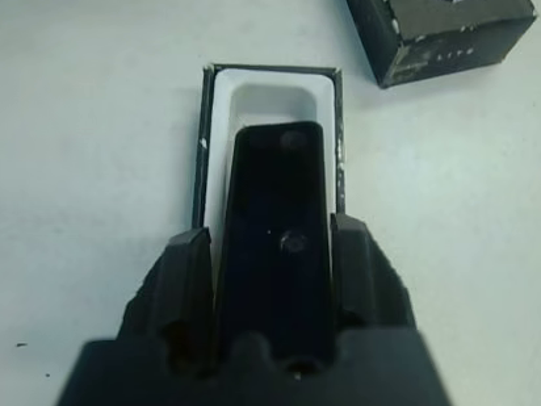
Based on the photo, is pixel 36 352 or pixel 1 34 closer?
pixel 36 352

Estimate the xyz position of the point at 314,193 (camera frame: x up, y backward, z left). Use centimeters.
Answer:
(0.2, -10.9, -1.2)

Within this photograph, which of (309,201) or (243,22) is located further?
(243,22)

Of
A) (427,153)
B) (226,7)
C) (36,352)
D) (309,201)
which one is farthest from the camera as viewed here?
(226,7)

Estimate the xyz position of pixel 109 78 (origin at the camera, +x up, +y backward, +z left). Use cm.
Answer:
(5.3, -17.1, 6.8)

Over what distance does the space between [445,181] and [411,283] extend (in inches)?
1.72

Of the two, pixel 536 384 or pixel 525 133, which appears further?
pixel 525 133

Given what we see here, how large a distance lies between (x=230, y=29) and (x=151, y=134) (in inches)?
2.36

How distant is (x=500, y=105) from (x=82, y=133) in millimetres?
174

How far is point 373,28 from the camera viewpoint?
0.17 metres

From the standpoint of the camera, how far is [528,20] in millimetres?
155

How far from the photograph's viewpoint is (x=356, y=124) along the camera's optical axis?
0.17 meters

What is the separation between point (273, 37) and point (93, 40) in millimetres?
79

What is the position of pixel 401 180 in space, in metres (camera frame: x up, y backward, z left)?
(0.009, -0.157, -0.052)

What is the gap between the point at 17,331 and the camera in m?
0.13

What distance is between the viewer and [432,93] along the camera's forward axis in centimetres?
17.1

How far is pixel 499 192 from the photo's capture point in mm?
156

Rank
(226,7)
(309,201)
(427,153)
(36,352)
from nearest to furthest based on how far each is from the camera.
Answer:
(309,201), (36,352), (427,153), (226,7)

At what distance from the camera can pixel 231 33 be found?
0.18 meters

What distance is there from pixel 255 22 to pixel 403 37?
6.7 centimetres

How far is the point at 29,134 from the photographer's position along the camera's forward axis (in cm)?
16.2

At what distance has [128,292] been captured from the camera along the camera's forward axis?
0.457 feet

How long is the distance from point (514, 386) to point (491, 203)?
2.68 inches
